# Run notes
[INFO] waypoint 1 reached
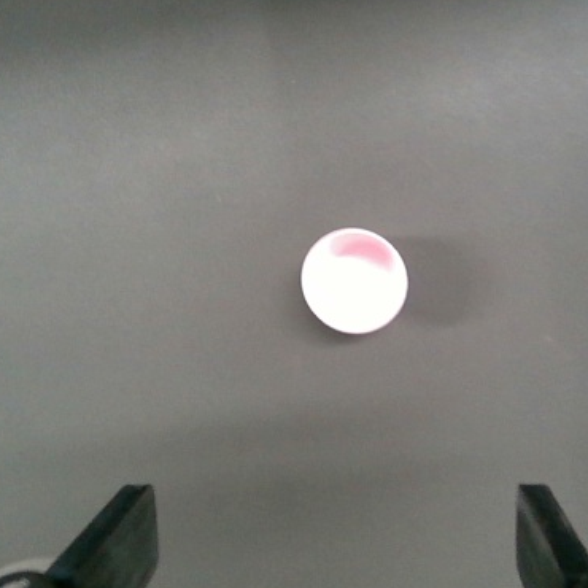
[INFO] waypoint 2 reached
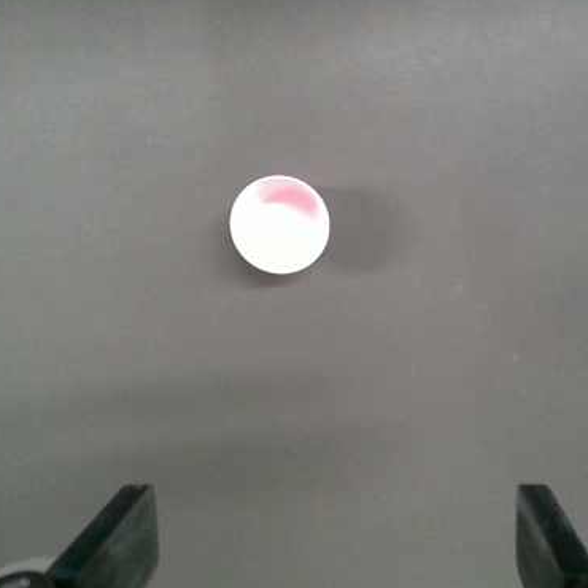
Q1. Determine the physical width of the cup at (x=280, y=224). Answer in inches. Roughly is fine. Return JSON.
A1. {"estimate_in": 3}

